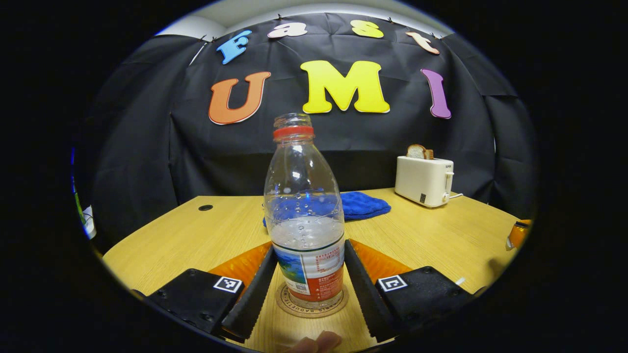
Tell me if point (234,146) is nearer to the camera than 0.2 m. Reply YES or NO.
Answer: NO
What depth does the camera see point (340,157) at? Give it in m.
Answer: Around 0.54 m
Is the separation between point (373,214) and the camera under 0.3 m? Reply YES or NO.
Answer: NO
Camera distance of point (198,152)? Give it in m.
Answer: Around 0.52 m
